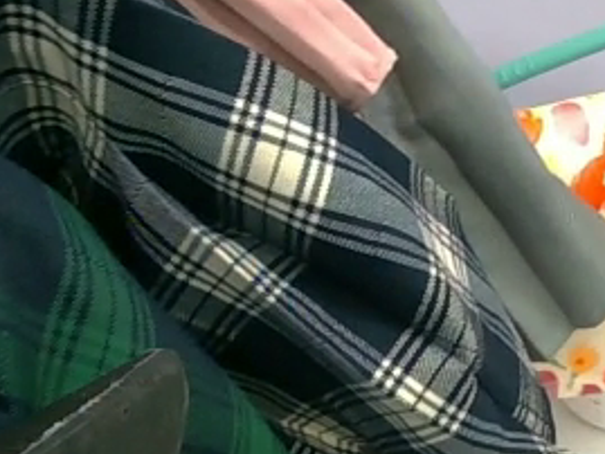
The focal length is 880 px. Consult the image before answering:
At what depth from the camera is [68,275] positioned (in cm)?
25.8

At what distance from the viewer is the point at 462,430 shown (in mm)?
308

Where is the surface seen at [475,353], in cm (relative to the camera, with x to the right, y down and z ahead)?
(6.3, 4.6, 31.1)

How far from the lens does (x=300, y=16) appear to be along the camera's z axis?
316 mm

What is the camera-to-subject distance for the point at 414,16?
1.294 feet

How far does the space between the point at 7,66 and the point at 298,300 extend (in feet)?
0.403

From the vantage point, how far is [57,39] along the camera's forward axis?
12.29 inches

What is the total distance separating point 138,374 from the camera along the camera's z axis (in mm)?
138

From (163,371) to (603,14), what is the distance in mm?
874

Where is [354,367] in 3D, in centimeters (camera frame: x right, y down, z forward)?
(1.9, 5.0, 31.1)

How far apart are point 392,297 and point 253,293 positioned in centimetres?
5.0

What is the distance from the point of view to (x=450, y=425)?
0.307 meters

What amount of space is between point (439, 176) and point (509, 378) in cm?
10.4

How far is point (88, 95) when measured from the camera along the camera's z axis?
32.3cm

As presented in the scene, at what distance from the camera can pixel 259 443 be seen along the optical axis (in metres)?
0.323

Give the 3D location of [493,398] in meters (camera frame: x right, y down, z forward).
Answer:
(0.071, 0.064, 0.316)

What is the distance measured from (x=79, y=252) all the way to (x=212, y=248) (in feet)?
0.200

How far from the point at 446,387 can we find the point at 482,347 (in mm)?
22
